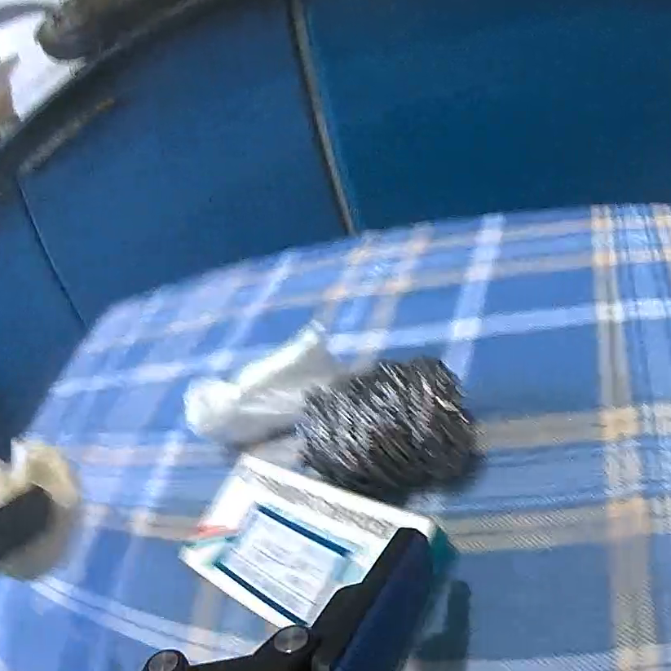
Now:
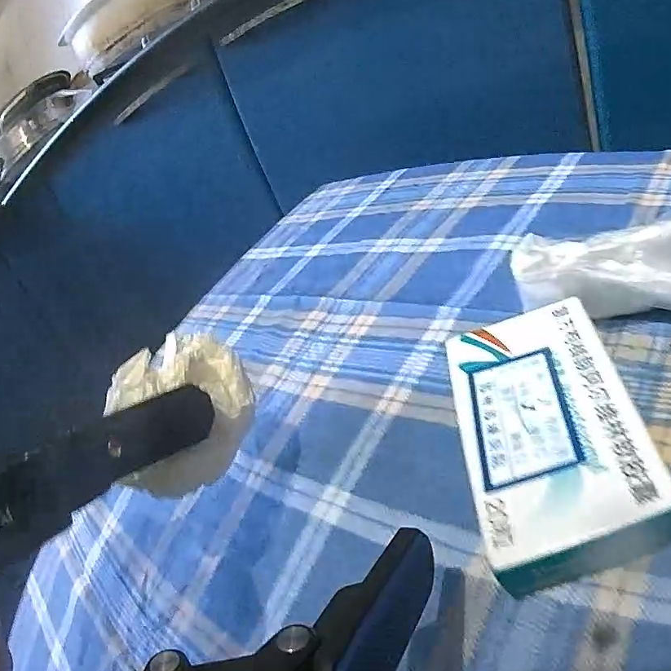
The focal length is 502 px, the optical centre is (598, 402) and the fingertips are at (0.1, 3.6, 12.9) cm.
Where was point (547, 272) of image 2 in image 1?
[210, 405]
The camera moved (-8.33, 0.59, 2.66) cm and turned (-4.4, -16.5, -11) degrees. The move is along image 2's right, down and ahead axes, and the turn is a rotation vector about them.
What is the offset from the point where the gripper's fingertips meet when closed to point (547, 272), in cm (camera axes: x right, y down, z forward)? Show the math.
Match in image 1: (210, 405)
Lens distortion: too large to triangulate
Estimated depth ~ 16.6 cm
Right of the camera ~ -1.8 cm
Down from the camera ~ -4.4 cm
Offset = (right, down, depth) - fingertips = (-1.8, -4.4, 16.6) - (0.1, 3.6, 12.9) = (-1.9, -8.0, 3.7) cm
Between the fingers? no
